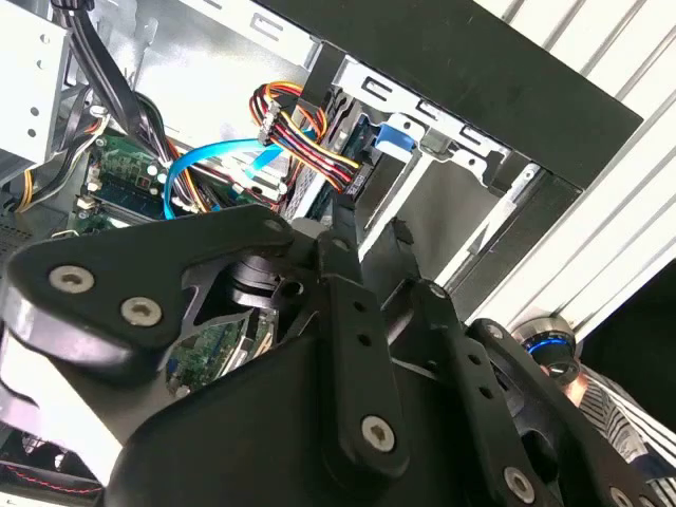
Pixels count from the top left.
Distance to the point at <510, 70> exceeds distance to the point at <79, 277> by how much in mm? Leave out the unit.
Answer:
89
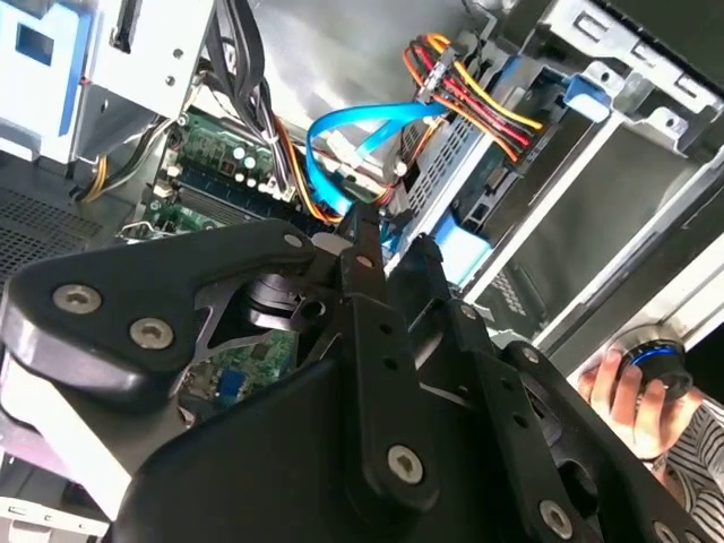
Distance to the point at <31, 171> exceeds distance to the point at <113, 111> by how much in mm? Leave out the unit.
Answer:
125
